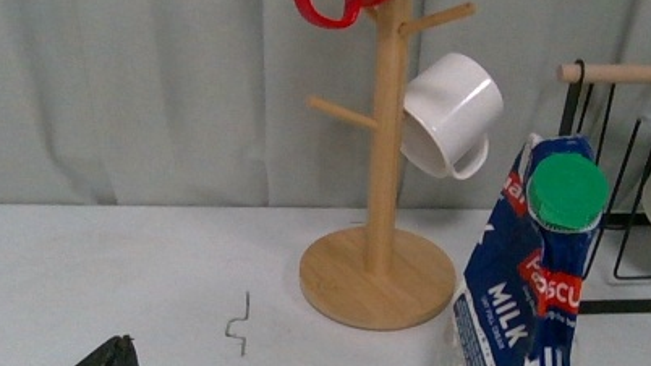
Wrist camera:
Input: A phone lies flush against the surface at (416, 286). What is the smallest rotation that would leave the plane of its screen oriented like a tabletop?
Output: 2°
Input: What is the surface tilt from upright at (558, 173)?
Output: 62°
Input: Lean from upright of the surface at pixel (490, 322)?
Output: 25°
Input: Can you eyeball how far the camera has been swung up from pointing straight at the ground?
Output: 61°
